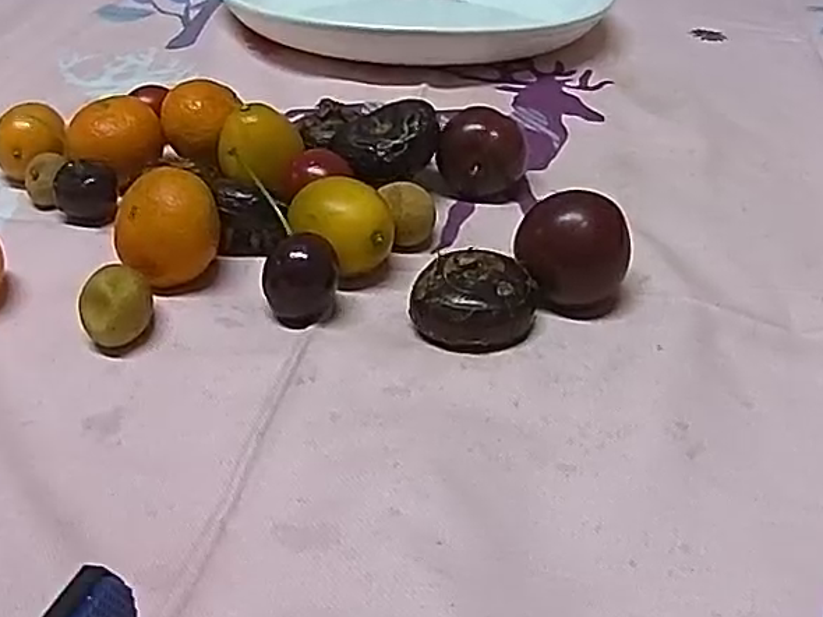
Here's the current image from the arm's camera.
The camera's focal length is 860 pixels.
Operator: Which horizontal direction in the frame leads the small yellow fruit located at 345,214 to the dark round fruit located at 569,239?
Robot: Right.
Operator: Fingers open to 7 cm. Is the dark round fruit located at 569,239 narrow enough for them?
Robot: Yes.
